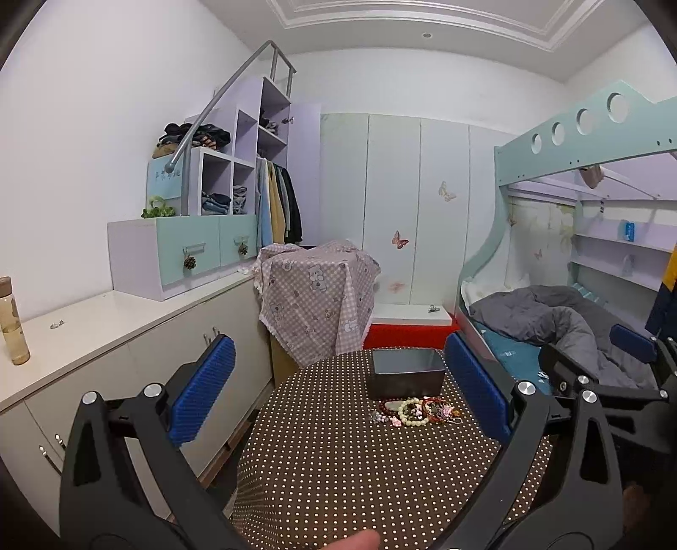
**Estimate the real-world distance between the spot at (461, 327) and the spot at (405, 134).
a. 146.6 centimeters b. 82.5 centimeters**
a

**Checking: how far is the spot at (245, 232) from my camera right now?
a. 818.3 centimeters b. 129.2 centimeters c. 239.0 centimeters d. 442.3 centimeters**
b

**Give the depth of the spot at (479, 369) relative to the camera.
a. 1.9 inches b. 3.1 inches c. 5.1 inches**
b

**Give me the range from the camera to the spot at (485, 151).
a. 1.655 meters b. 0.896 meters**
a

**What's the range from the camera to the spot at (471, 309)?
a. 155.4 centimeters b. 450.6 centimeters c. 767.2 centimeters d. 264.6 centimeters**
a

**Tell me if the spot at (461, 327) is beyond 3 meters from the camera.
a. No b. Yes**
a

